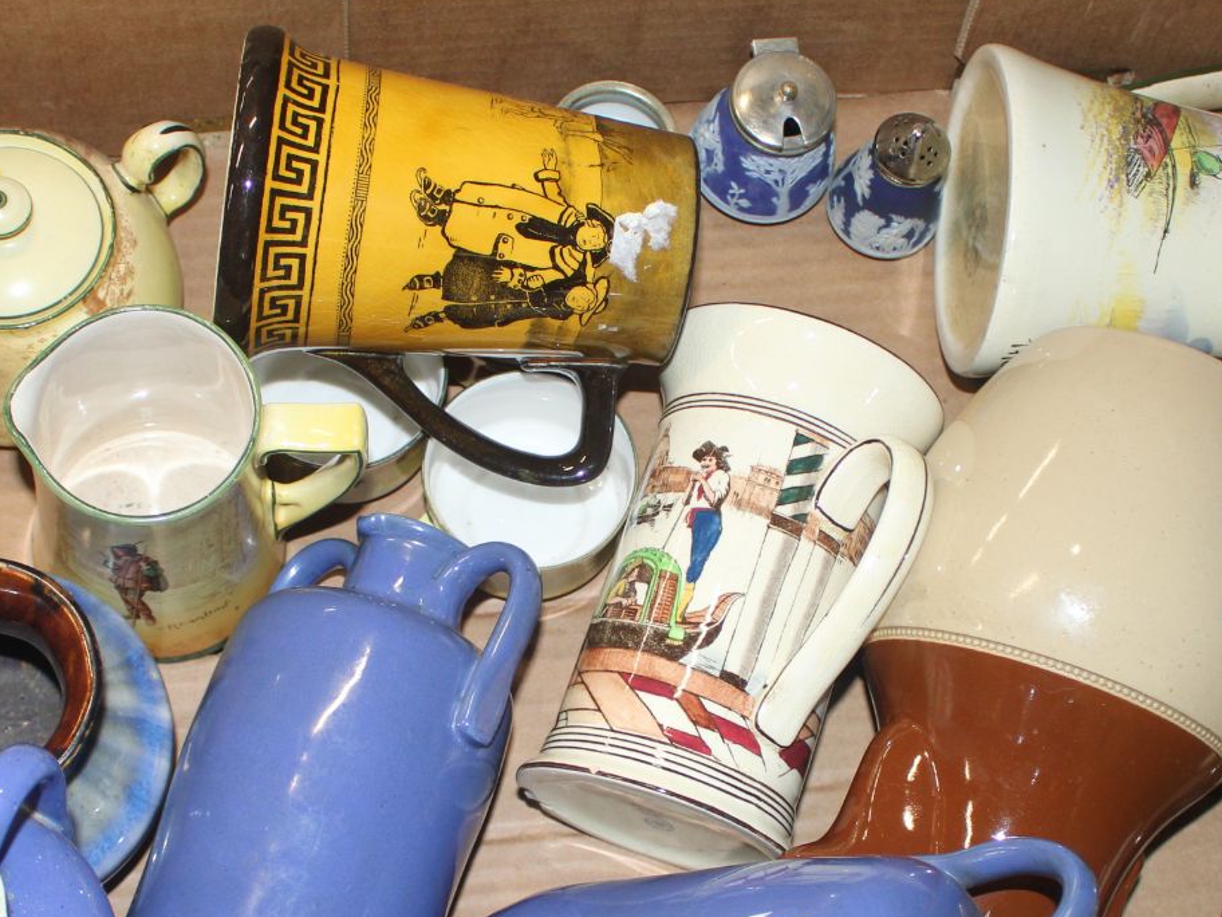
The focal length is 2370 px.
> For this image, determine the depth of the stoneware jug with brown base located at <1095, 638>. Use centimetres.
~63.9 cm
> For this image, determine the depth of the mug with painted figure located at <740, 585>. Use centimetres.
~67.7 cm
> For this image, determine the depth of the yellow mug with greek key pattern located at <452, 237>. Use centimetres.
~66.6 cm
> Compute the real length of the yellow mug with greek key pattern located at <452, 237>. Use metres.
~0.135 m
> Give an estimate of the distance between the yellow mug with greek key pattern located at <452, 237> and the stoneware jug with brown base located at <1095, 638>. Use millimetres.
~210 mm
